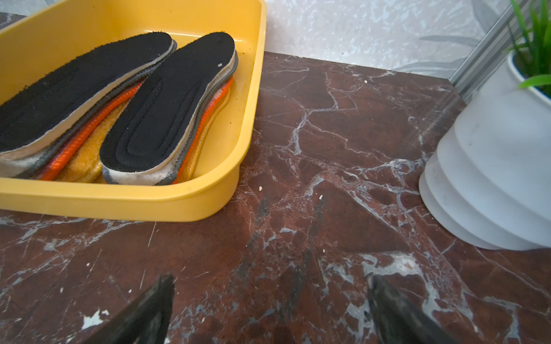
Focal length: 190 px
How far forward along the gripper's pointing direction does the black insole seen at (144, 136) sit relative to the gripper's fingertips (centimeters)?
around 10.4cm
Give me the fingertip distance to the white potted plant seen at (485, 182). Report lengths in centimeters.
around 16.8cm
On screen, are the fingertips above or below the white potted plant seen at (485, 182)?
below
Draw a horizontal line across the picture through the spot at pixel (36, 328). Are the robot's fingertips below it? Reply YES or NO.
NO
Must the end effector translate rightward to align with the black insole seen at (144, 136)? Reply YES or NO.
NO
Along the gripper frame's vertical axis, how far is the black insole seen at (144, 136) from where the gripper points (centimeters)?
up: 3.8cm
